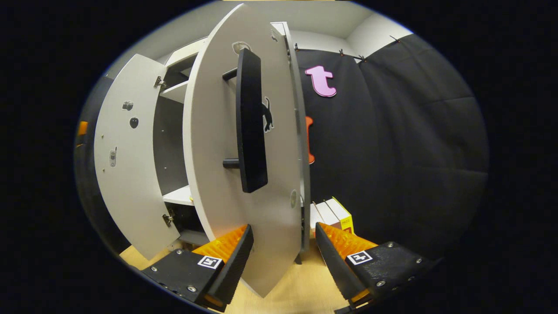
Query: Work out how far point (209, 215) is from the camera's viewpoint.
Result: 0.105 meters or so.
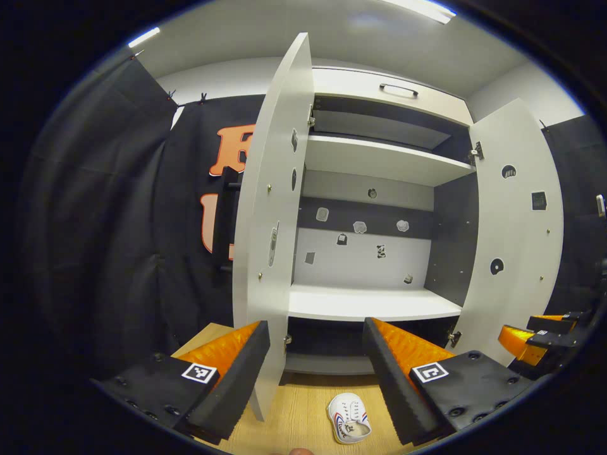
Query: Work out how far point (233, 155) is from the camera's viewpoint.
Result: 0.850 meters or so.
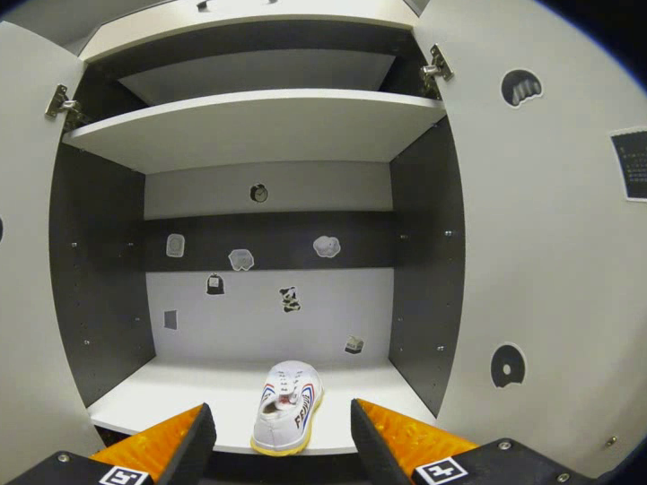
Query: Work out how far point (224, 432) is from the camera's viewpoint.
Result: 0.241 meters or so.
